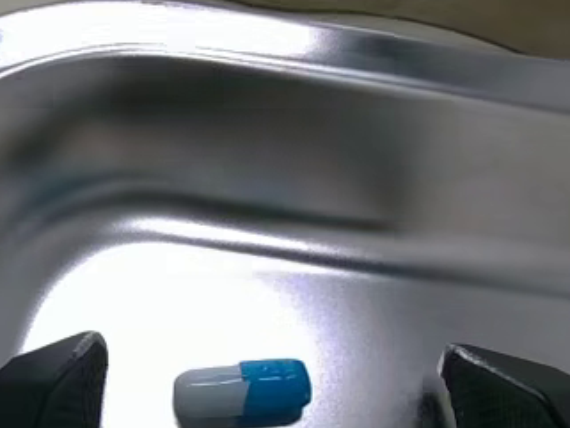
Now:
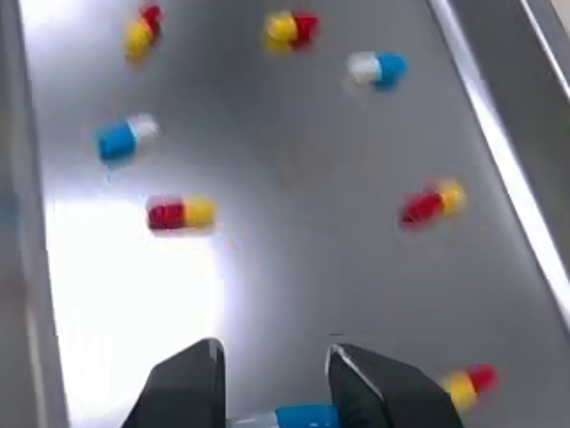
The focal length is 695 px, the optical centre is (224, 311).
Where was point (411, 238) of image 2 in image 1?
out of view
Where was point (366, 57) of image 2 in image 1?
out of view
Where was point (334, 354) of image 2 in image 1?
on the gripper
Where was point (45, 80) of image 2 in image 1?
out of view
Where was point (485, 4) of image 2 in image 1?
out of view
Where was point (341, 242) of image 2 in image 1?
out of view
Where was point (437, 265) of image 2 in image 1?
out of view
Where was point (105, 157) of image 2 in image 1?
out of view
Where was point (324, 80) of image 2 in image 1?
out of view
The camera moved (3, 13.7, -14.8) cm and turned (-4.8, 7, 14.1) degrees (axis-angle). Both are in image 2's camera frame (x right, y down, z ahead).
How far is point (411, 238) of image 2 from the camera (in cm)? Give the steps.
In image 1: out of view, so can't triangulate
Estimated depth ≈ 22.3 cm
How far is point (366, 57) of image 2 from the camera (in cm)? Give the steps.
In image 1: out of view, so can't triangulate
Estimated depth ≈ 24.9 cm
